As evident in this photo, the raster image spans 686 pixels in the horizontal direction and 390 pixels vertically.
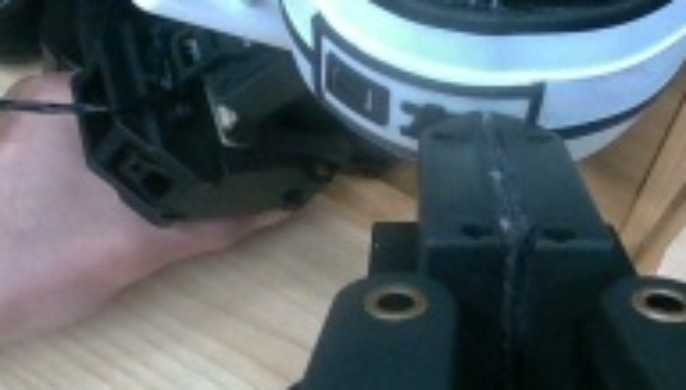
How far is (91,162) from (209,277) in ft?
0.32

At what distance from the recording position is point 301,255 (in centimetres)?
33.3

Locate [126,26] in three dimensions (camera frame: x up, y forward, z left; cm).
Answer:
(5.4, 25.4, 6.9)

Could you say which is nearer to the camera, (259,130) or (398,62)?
(398,62)

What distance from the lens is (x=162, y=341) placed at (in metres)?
0.32

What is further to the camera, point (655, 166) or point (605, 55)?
point (655, 166)

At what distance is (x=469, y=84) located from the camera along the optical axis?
0.12m

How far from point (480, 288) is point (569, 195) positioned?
0.02m

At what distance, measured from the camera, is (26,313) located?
26.4 cm

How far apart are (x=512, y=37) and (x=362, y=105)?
33mm

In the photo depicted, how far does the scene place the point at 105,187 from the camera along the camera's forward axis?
266mm

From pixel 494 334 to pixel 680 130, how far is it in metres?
0.31

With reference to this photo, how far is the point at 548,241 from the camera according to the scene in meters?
0.08

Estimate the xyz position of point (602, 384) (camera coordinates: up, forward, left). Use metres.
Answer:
(-0.018, 0.074, -0.025)

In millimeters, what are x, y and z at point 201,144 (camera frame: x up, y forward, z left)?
(16, 244, 43)

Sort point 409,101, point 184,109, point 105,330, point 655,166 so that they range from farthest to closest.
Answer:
point 655,166 > point 105,330 > point 184,109 > point 409,101

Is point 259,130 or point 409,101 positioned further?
point 259,130

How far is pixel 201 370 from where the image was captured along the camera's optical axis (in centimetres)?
31.1

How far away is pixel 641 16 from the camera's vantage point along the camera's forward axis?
0.381 ft

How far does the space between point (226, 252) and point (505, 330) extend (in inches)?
10.27

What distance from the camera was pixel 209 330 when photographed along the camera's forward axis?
12.52 inches

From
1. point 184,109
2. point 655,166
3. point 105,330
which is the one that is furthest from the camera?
point 655,166
